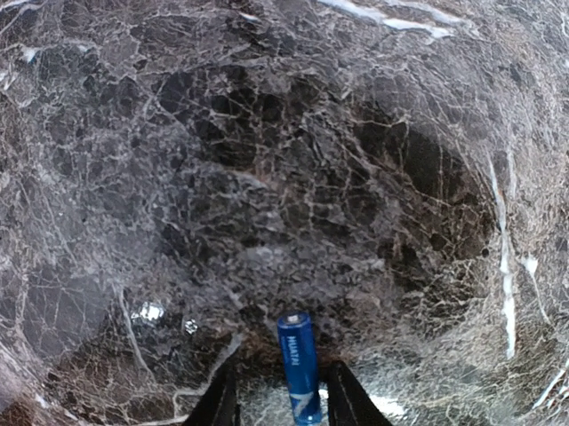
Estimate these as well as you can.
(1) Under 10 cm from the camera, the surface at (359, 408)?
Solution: yes
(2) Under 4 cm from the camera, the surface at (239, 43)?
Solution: no
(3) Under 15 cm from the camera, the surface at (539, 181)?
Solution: yes
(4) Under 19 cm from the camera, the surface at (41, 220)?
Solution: yes
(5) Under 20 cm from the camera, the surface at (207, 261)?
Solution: yes
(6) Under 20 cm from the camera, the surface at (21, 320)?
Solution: yes
